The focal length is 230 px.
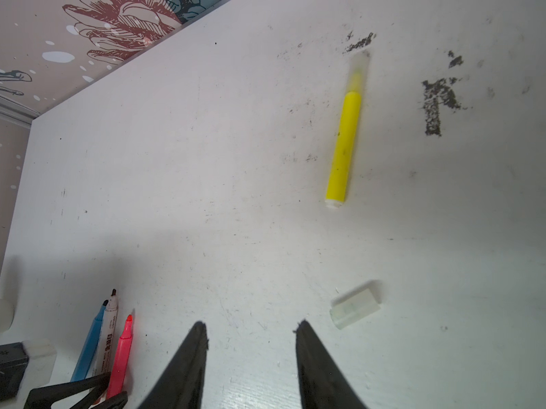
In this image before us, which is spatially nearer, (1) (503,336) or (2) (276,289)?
(1) (503,336)

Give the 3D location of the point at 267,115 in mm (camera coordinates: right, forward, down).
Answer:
(-7, 260, -95)

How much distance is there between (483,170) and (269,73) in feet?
0.709

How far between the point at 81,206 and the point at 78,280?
12.0cm

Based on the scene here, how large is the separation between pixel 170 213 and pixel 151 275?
0.080 metres

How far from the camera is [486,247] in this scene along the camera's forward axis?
174 mm

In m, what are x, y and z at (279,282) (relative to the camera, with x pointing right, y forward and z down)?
(0.005, 0.223, 0.070)

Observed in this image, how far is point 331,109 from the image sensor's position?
23.3cm

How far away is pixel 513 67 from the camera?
18.6 centimetres

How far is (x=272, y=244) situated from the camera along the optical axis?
0.760 ft

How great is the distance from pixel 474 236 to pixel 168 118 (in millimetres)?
361

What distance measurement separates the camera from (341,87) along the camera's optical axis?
0.233 meters

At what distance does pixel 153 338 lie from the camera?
26.9cm

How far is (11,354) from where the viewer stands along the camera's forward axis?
0.179 metres

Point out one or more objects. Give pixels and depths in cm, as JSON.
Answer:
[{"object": "yellow pen", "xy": [344, 141], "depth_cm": 21.0}, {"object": "loose translucent cap", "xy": [354, 306], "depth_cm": 18.8}]

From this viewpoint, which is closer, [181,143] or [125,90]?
[181,143]

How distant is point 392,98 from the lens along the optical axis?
21.4 centimetres

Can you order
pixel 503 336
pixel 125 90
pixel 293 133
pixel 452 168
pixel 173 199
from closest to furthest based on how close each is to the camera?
pixel 503 336, pixel 452 168, pixel 293 133, pixel 173 199, pixel 125 90
